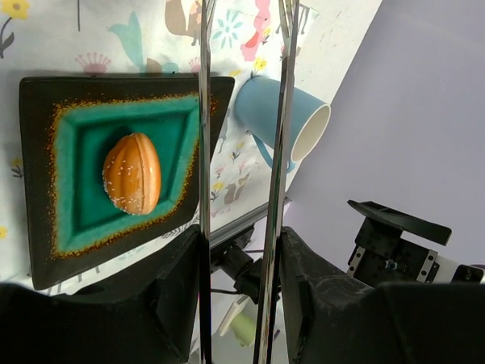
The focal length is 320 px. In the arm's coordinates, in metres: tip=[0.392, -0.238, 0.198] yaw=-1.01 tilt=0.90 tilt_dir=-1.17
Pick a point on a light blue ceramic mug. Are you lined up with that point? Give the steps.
Light blue ceramic mug: pixel (259, 94)
Where the gripper would land if lowered vertically: (51, 90)
Offset right in the image ≈ 0.205 m
Offset up in the image ≈ -0.132 m
Image right, in the arm's axes = (cos(yaw), sin(yaw)) = (cos(-1.01), sin(-1.01)) = (0.532, -0.847)
Image up, in the arm's axes = (-sin(yaw), cos(yaw)) = (0.847, 0.532)
Move = offset right × image right + offset up × image up = 0.205 × (0.532, -0.847) + (-0.132) × (0.847, 0.532) = (-0.003, -0.244) m
Target = tip + move = (0.392, -0.238) + (-0.003, -0.244) = (0.389, -0.482) m
Length of the move = √((-0.003)² + (-0.244)²) = 0.244 m
Lined up (within 0.02 m)? 0.244 ≥ 0.02, so no
